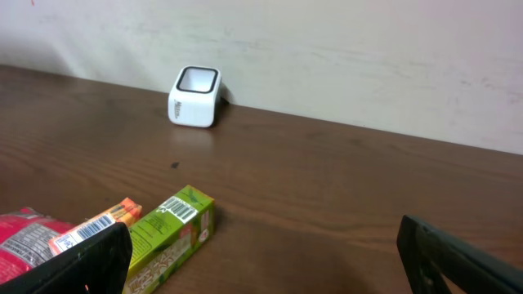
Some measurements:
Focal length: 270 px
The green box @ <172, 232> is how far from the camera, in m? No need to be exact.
Roughly 0.22 m.
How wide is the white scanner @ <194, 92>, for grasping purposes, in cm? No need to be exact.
It measures about 9 cm.
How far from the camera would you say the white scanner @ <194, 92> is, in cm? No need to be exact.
Estimated at 48 cm.
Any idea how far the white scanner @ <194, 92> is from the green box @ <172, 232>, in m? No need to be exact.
Looks like 0.32 m.
